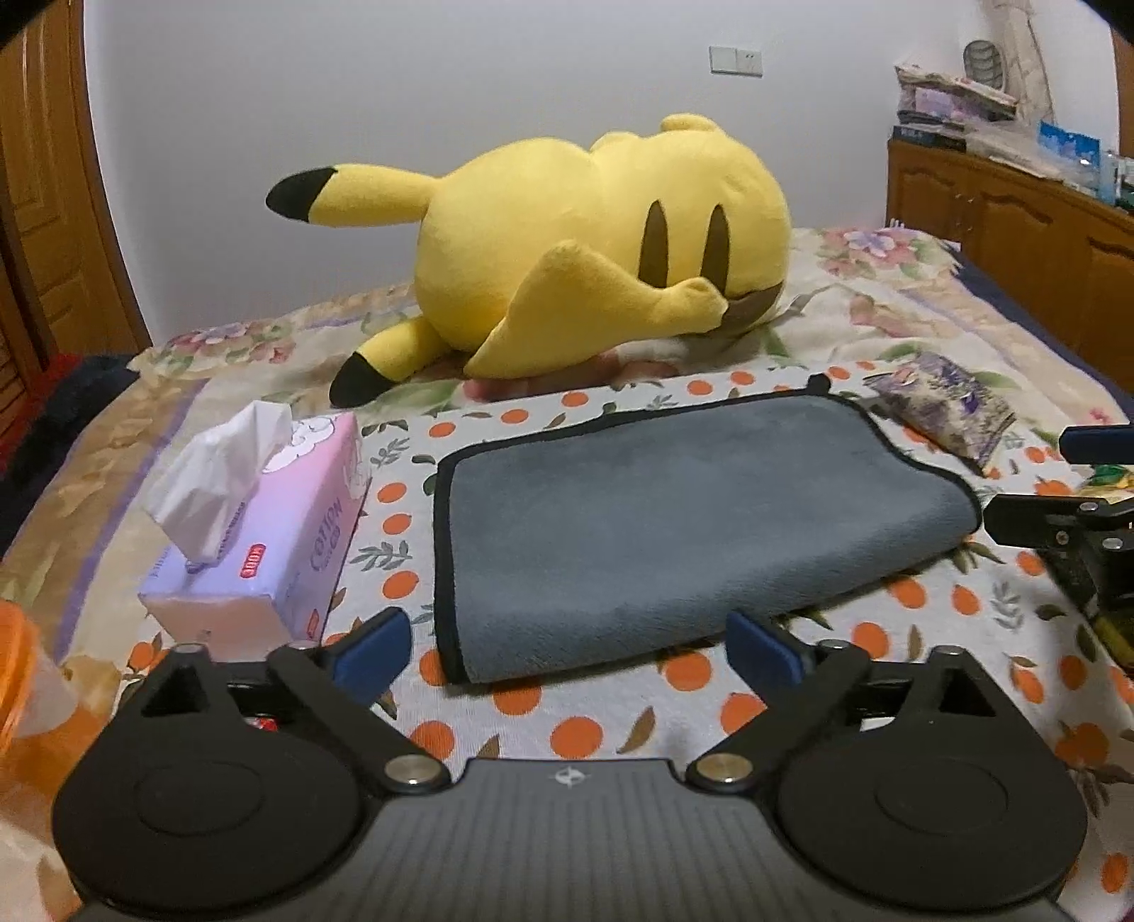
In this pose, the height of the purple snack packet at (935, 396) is 1.5 inches.
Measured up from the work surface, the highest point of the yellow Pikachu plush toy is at 7.9 inches.
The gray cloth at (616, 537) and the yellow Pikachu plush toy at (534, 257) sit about 10.5 inches from each other.
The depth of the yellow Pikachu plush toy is 16.0 inches.
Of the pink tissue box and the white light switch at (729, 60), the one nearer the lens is the pink tissue box.
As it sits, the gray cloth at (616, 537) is 1.1 inches tall.
